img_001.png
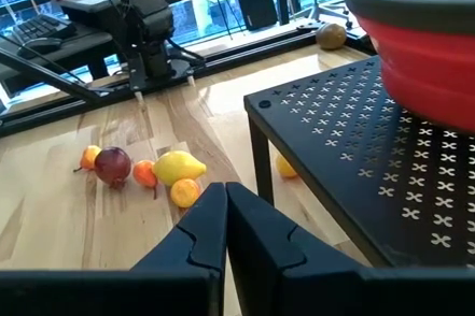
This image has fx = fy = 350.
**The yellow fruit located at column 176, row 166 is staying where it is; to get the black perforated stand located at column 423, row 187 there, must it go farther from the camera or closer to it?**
farther

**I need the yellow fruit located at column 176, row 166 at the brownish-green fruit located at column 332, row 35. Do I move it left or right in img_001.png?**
right

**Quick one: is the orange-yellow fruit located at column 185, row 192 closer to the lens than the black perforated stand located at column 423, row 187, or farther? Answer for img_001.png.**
farther

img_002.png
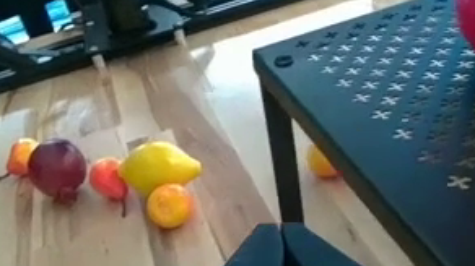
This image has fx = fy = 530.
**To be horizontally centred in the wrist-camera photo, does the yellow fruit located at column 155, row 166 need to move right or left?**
right

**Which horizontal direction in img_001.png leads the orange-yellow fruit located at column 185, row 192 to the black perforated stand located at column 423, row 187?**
right

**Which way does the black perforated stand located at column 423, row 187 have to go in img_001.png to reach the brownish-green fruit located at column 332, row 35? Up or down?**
up

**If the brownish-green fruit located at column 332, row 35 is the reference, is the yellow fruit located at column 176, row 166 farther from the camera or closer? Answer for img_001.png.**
closer

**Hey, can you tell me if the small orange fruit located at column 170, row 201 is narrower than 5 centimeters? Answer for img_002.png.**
yes

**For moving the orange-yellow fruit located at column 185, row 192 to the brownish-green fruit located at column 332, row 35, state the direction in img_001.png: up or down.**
up

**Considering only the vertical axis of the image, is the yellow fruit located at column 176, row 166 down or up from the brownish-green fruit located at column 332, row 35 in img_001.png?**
down

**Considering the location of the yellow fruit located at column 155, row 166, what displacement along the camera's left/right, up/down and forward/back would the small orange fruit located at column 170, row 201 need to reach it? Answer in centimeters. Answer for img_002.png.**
left by 1.4, then up by 2.5, then forward by 2.1

